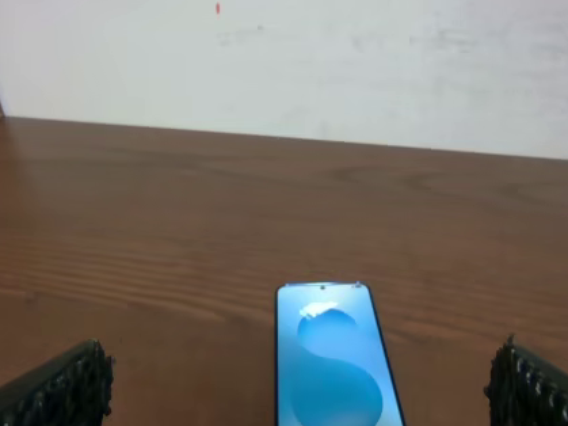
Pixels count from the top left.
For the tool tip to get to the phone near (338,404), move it 2.1 cm right, 14.6 cm down and 11.3 cm forward.
